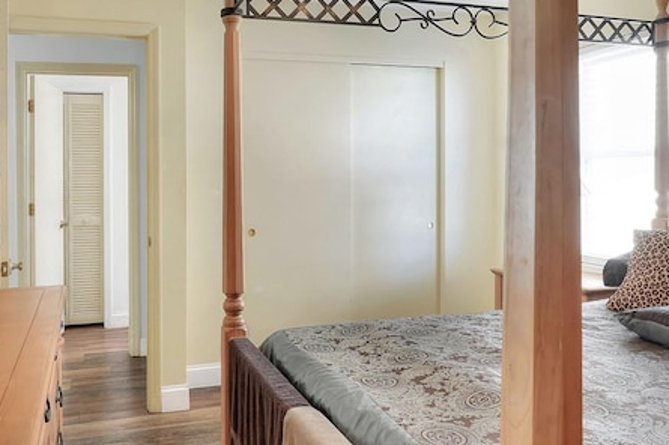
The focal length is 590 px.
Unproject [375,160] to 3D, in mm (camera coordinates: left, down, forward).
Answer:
(-277, -437, 4122)

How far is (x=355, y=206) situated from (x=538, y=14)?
343cm

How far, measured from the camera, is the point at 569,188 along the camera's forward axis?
26.7 inches

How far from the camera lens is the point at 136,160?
159 inches

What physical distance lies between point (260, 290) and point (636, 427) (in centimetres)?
269

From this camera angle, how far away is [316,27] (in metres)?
3.85

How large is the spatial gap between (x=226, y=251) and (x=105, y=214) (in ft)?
10.4

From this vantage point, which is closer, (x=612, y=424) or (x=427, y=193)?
(x=612, y=424)

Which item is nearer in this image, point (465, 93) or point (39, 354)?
point (39, 354)

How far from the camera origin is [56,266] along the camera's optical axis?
190 inches

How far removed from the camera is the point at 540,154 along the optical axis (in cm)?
67

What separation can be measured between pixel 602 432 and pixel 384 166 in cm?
287

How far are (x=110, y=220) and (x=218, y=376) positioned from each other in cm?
204

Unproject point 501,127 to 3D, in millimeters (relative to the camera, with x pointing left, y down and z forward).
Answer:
(-1194, -692, 4336)

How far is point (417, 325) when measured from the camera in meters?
2.37

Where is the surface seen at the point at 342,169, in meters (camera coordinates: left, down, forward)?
(-0.05, -0.37, 4.02)

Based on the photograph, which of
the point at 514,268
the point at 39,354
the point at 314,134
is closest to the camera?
the point at 514,268

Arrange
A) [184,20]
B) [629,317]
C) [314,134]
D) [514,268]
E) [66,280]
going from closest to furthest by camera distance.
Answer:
[514,268] → [629,317] → [184,20] → [314,134] → [66,280]

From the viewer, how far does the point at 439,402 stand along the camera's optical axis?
5.21 ft

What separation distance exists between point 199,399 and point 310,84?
7.00 feet

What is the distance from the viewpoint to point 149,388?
11.1 ft

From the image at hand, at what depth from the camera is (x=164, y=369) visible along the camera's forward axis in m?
3.36

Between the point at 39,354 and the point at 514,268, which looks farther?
the point at 39,354
